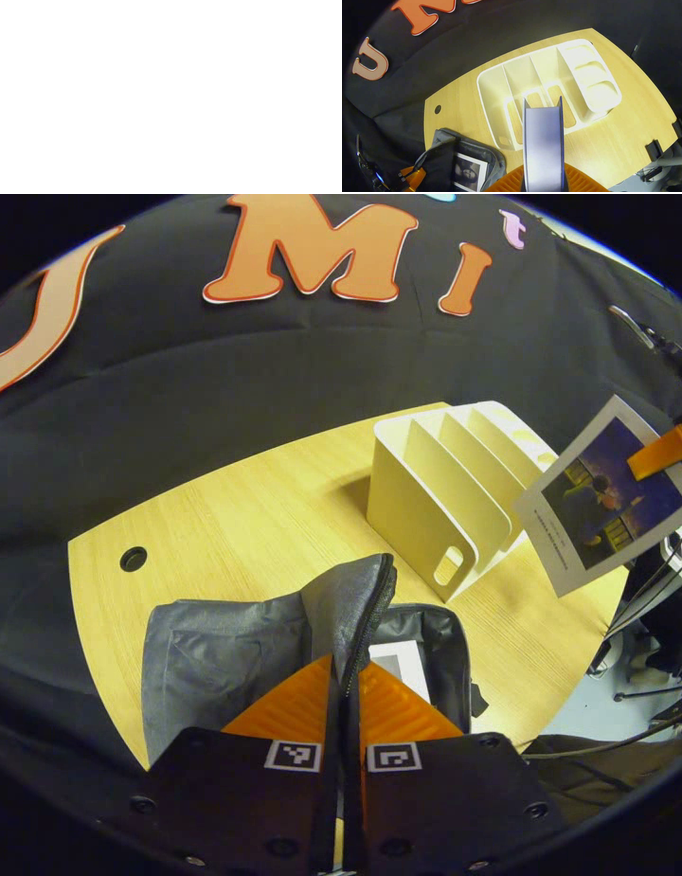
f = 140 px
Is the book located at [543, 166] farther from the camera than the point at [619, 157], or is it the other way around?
The point at [619, 157].
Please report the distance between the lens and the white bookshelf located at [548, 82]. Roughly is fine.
0.48 metres.
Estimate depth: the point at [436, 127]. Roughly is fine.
0.62 metres.
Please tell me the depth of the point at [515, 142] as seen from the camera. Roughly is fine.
0.42 metres.
